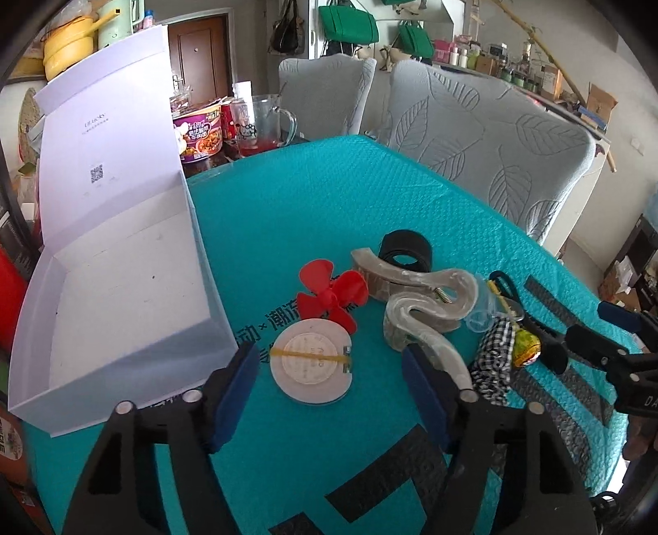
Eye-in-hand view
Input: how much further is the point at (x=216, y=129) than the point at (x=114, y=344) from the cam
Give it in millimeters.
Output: about 242 mm
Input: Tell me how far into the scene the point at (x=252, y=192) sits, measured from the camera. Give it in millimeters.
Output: about 287 mm
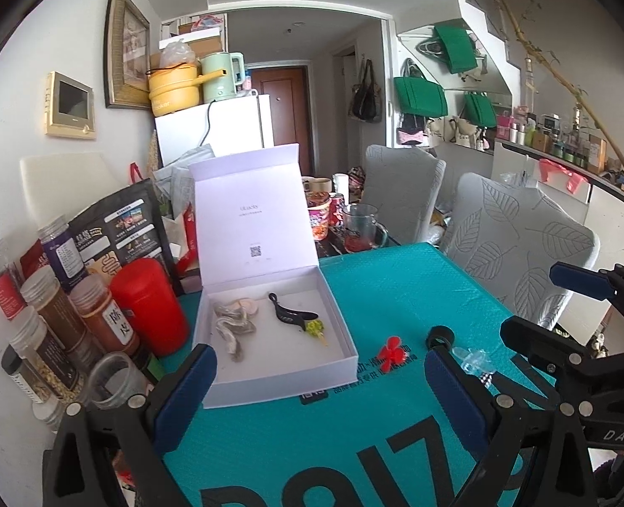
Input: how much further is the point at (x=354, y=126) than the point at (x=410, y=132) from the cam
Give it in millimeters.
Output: about 854 mm
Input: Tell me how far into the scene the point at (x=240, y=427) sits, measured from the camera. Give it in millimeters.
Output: about 267 mm
